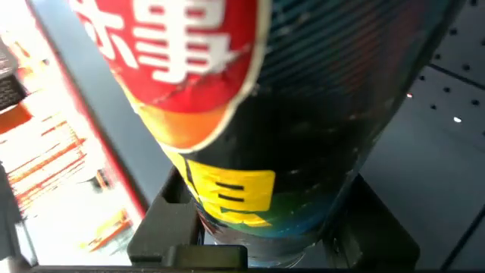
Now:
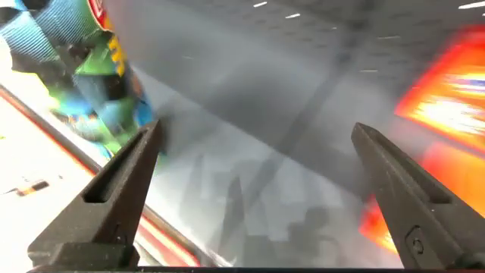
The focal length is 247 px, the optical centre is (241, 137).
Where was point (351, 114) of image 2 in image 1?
out of view
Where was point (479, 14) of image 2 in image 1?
out of view
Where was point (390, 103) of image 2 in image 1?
out of view
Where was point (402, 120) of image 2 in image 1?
out of view
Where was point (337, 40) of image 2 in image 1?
out of view
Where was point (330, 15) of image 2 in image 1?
out of view
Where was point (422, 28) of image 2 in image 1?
out of view
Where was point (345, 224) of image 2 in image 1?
out of view
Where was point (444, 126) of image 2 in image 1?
out of view
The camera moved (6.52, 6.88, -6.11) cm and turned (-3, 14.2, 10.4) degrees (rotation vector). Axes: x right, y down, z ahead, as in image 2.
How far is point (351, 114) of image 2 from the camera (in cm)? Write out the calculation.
In image 1: out of view, so can't triangulate
Depth by eye ~ 31.6 cm
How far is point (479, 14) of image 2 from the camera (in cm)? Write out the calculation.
In image 1: out of view, so can't triangulate
Depth by eye ~ 24.0 cm
